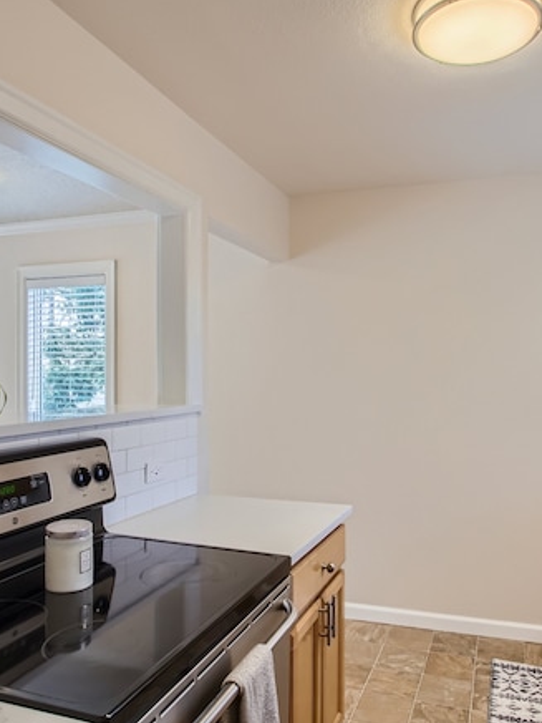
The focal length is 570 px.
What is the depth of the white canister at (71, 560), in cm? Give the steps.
Edge pixels: (68, 518), (68, 593)
Physical size: about 16.4 cm
Size in the image = 593 - 518 = 75 px
Distance = focal length * physical size / size in the image = 570 * 16.4 / 75 = 124.6 cm
